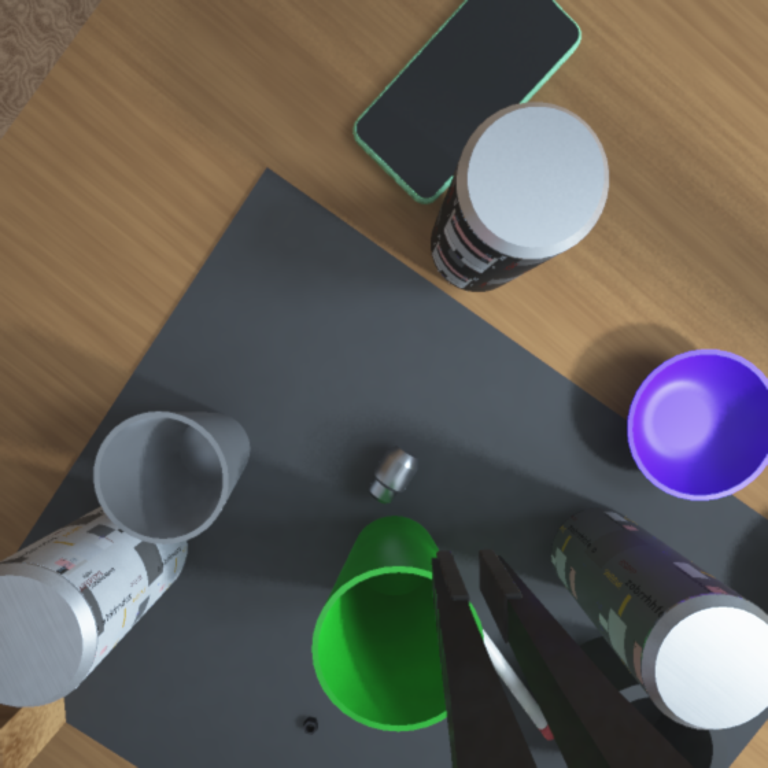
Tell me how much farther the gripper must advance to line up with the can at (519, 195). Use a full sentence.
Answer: The axial distance from the jaws to the can at (519, 195) is 0.050 m.
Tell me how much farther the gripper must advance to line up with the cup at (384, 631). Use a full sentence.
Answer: The axial distance from the jaws to the cup at (384, 631) is 0.143 m.
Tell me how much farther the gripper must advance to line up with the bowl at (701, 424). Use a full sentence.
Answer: The axial distance from the jaws to the bowl is 0.169 m.
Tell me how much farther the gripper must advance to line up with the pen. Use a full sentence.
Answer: The axial distance from the jaws to the pen is 0.175 m.
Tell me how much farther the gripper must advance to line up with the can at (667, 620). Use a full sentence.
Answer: The axial distance from the jaws to the can at (667, 620) is 0.059 m.
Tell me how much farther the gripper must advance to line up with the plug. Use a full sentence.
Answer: The axial distance from the jaws to the plug is 0.153 m.
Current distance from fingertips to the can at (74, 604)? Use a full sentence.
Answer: From the end effector fingertips to the can at (74, 604) it is 0.195 m.
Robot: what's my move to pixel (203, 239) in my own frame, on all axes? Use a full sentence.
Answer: The arm brings its fingertips to pixel (203, 239) by translating the gripper 0.149 m to the left, 0.156 m up and 0.174 m forward.
